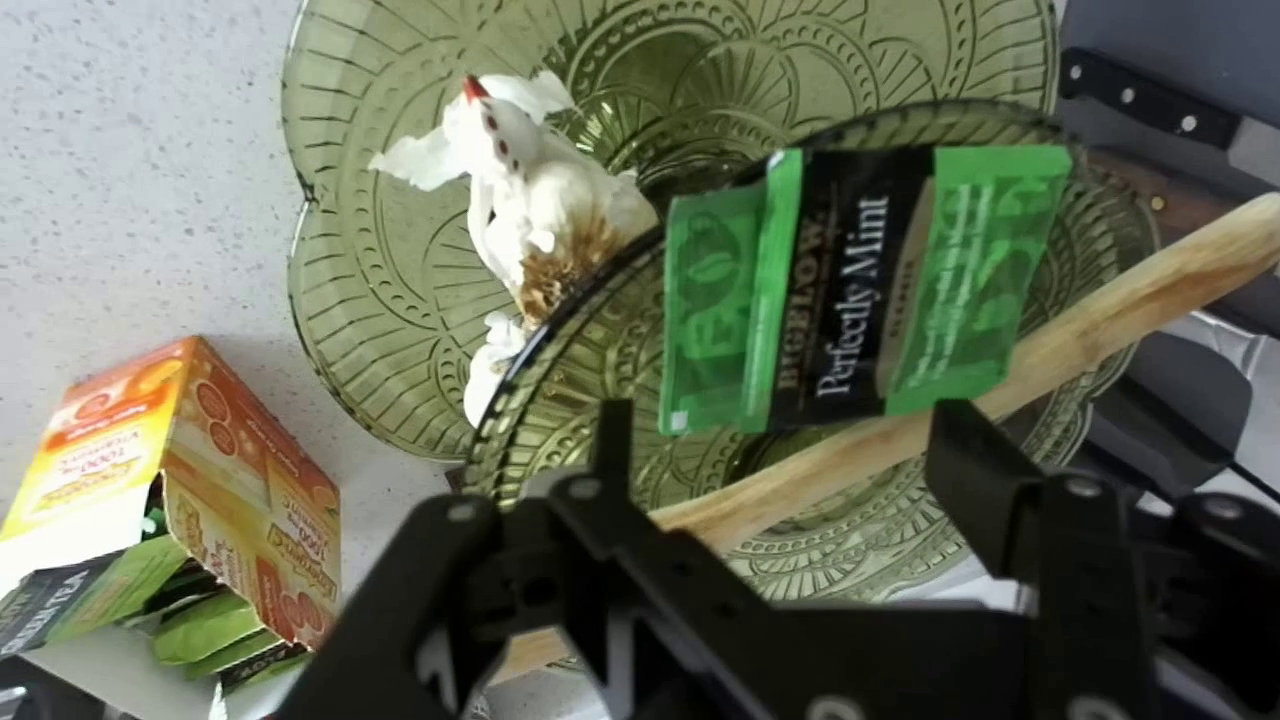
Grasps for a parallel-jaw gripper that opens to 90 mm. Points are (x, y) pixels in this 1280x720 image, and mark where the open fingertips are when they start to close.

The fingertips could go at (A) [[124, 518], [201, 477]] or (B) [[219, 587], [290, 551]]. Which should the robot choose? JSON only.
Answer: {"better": "B", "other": "off_balance"}

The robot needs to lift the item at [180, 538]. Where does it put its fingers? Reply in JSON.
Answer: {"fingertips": [[199, 583], [294, 541]]}

